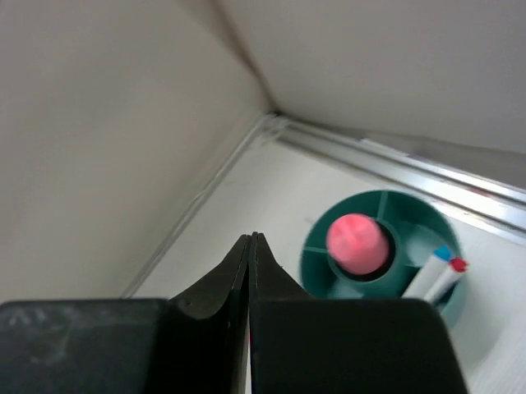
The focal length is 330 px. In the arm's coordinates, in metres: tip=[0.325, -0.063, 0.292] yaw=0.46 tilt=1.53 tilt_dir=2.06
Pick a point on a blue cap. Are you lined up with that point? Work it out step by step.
Blue cap: pixel (442, 252)
Where the gripper would land if lowered vertically: (405, 349)
Gap right in the image ≈ 0.067 m
Gap up in the image ≈ 0.041 m
Image right, in the arm's axes = (cos(yaw), sin(yaw)) = (cos(0.46), sin(0.46)) = (0.896, 0.444)
Image up, in the arm's axes = (-sin(yaw), cos(yaw)) = (-0.444, 0.896)
Move = gap right * image right + gap up * image up = 0.067 * (0.896, 0.444) + 0.041 * (-0.444, 0.896) = (0.042, 0.066) m
Goal = tip + move = (0.325, -0.063) + (0.042, 0.066) = (0.367, 0.003) m
Distance to move = sqrt(0.042^2 + 0.066^2) = 0.078 m
Lined up (within 0.02 m)? 0.078 >= 0.02, so no
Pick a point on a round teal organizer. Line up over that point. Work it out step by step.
Round teal organizer: pixel (415, 227)
Where the gripper would land if lowered vertically: (405, 349)
Gap right in the image ≈ 0.047 m
Gap up in the image ≈ 0.114 m
Image right, in the arm's axes = (cos(yaw), sin(yaw)) = (cos(0.46), sin(0.46)) = (0.896, 0.444)
Image up, in the arm's axes = (-sin(yaw), cos(yaw)) = (-0.444, 0.896)
Move = gap right * image right + gap up * image up = 0.047 * (0.896, 0.444) + 0.114 * (-0.444, 0.896) = (-0.009, 0.123) m
Goal = tip + move = (0.325, -0.063) + (-0.009, 0.123) = (0.316, 0.060) m
Distance to move = sqrt((-0.009)^2 + 0.123^2) = 0.123 m
Lined up before moving (within 0.02 m)? 0.123 >= 0.02, so no
